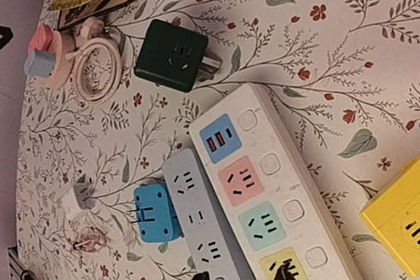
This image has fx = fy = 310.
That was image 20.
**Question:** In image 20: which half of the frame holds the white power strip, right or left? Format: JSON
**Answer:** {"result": "right"}

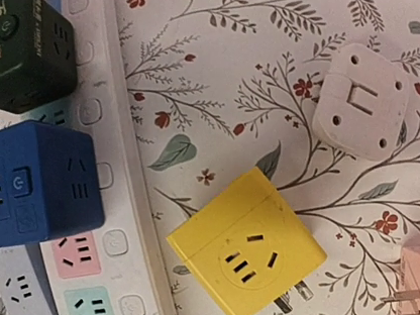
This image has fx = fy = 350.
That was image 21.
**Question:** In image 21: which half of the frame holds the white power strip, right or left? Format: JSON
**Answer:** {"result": "left"}

